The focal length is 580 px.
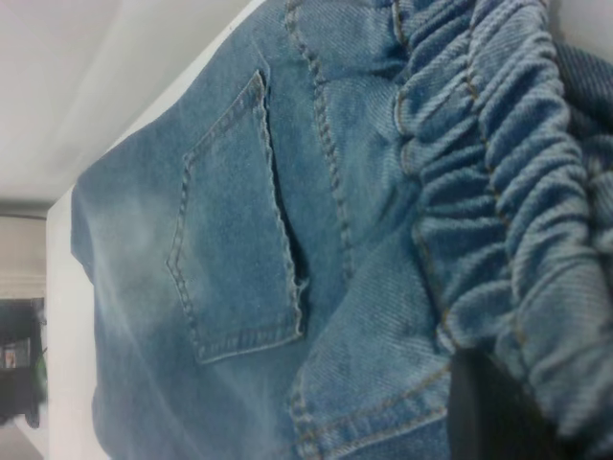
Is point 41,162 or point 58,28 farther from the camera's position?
point 41,162

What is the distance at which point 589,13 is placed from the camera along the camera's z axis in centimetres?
18.3

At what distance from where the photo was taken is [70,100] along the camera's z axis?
1.920ft

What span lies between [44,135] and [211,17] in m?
0.328

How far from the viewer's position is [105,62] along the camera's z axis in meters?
0.512

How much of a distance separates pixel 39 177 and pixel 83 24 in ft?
1.442

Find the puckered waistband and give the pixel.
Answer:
[498, 162]

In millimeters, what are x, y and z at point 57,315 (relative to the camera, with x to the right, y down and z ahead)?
(-332, 109, 804)

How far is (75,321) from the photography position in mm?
712

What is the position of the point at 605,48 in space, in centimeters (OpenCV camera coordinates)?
(9.3, -5.7, 17.9)

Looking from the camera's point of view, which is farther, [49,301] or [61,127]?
[49,301]

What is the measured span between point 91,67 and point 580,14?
439 millimetres

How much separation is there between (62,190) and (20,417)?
143.3 centimetres

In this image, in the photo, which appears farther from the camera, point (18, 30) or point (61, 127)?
point (61, 127)

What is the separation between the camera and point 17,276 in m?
0.980

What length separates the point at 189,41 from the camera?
18.81 inches

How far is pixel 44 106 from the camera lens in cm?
59.9

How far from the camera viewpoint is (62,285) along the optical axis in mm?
782
